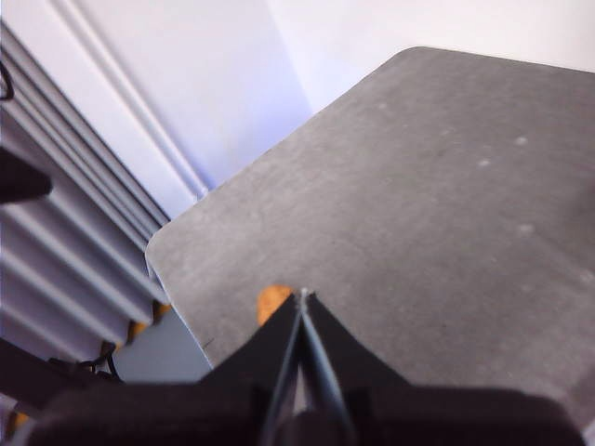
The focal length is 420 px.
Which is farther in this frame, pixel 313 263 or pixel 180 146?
pixel 180 146

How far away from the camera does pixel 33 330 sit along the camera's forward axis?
142.5 cm

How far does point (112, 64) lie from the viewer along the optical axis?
1.099 meters

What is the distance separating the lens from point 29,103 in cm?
111.5

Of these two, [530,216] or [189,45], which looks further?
[189,45]

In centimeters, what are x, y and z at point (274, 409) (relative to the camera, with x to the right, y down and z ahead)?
(-0.6, 3.6, 8.1)

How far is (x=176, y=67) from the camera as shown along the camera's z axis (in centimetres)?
115.3

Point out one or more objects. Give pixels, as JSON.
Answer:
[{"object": "small rounded orange-brown potato", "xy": [273, 301]}]

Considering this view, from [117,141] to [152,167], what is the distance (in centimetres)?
12.2

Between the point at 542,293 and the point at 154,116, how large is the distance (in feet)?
3.553

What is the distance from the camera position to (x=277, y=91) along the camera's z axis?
51.06 inches

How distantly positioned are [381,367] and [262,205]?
0.712m

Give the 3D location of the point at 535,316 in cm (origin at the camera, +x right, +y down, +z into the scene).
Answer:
(25.5, 10.5, 46.6)

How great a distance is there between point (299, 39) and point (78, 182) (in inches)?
31.79

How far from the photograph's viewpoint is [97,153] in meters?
1.257

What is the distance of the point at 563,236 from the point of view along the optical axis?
51.7 centimetres

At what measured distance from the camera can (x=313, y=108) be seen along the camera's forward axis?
1435 mm

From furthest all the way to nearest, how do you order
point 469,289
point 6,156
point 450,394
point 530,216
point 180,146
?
point 180,146 > point 530,216 > point 469,289 > point 6,156 > point 450,394
